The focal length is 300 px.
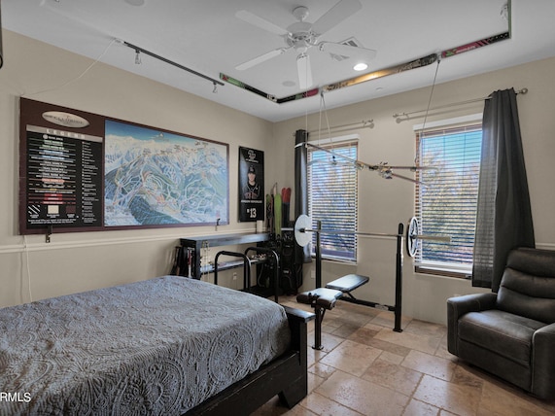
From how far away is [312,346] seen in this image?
9.94 ft

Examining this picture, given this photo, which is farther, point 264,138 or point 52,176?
point 264,138

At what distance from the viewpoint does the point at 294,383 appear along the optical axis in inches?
82.7

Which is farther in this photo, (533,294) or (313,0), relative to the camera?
(533,294)

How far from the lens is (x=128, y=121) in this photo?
3.26 metres

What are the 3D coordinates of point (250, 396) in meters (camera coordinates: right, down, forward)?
(-0.16, 1.12, 1.77)

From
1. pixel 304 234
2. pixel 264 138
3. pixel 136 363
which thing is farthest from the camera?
pixel 264 138

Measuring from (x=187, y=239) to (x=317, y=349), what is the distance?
6.34 ft

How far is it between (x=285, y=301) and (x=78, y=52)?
3866 mm

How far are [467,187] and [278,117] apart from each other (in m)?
2.91

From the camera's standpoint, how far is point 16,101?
2.53 metres

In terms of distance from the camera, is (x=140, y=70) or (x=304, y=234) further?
(x=304, y=234)

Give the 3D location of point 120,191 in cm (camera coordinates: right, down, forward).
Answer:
(-171, -17, 318)

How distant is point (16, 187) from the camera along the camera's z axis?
2.52 meters

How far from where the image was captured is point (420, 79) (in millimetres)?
3466

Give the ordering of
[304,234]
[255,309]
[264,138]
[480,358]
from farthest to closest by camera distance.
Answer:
[264,138], [304,234], [480,358], [255,309]

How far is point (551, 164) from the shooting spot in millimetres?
2974

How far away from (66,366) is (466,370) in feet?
9.64

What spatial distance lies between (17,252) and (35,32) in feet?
6.24

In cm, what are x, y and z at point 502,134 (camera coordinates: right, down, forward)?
(231, -76, 309)

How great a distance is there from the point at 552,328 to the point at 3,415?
3195 mm

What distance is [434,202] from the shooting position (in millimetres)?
3694

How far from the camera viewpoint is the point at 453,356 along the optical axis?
2.83 meters
